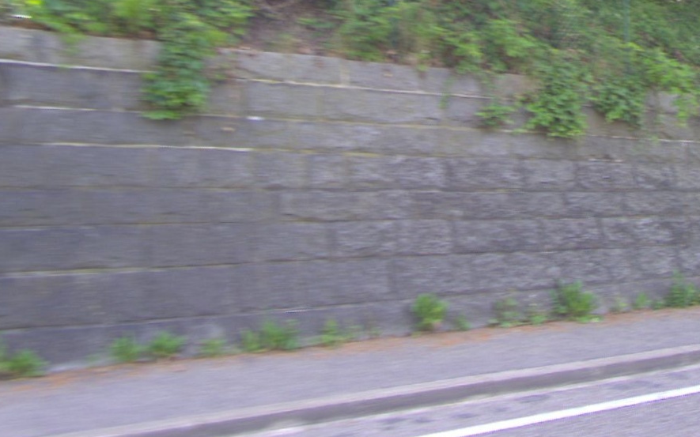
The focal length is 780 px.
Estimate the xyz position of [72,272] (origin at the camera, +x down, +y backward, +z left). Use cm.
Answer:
(37, -596, 199)

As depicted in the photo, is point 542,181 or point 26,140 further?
point 542,181

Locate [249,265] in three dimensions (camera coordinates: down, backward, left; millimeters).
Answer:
(365, -6487, 794)

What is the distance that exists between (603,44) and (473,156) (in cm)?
295

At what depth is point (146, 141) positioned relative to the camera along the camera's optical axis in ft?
20.7

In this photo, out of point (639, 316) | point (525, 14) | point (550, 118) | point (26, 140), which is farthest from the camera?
point (525, 14)

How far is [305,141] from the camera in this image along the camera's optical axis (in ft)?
22.5

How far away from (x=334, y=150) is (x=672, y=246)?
13.9ft

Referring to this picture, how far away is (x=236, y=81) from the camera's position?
261 inches

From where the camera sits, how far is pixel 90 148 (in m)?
6.09

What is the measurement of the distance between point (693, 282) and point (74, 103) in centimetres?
655

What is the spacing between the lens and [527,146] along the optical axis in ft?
25.8

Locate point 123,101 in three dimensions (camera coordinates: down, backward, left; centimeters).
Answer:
(-89, -628, 174)

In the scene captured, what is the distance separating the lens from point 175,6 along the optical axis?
7.03 m

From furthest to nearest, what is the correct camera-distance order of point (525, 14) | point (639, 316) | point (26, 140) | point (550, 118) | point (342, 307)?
point (525, 14) > point (550, 118) > point (639, 316) > point (342, 307) > point (26, 140)

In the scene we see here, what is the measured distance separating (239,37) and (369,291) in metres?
2.65

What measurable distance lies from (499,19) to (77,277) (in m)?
4.60

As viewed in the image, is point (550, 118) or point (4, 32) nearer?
point (4, 32)

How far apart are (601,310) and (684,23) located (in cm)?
624

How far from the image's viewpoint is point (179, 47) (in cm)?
649

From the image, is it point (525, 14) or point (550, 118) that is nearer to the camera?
point (550, 118)

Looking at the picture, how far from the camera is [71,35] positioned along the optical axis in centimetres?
618

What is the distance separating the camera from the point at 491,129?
7726 millimetres
